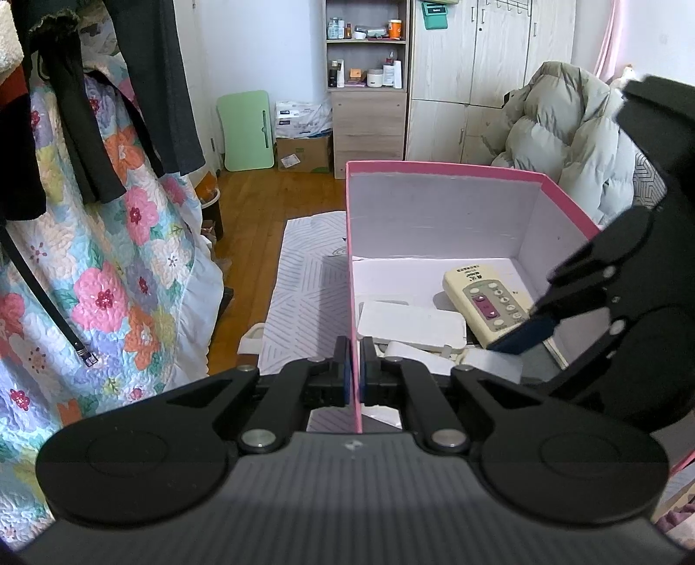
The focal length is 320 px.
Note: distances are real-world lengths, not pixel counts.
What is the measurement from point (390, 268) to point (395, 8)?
204.0 centimetres

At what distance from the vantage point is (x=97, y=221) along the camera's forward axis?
0.62 m

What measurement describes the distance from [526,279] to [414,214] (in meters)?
0.15

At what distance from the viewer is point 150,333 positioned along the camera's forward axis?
2.336 ft

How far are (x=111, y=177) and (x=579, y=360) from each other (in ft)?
2.88

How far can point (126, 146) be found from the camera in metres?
0.71

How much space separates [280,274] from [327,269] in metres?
0.05

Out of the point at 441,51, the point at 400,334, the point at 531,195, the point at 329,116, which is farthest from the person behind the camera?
the point at 329,116

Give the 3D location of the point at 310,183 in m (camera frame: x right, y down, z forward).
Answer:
(-0.265, -0.575, 2.106)

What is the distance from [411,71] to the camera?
5.396ft

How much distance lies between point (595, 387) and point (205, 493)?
13.0cm

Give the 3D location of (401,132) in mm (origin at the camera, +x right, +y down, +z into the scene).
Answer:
(325, -870, 1920)

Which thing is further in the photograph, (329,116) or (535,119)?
(329,116)

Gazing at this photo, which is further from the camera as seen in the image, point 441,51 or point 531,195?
point 441,51

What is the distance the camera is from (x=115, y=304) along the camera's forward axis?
1.888 ft

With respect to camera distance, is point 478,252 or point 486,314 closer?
point 486,314

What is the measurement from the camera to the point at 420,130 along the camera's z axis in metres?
1.90

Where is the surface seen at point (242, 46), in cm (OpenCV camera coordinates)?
(-73.6, -151.3, 173.6)

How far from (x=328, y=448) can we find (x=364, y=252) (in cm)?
29.1

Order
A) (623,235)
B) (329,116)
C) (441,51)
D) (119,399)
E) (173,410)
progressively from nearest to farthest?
(173,410) → (623,235) → (119,399) → (441,51) → (329,116)

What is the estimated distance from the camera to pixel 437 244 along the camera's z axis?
337 millimetres

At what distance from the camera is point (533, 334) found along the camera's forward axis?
0.601 feet

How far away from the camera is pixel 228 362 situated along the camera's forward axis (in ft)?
3.49
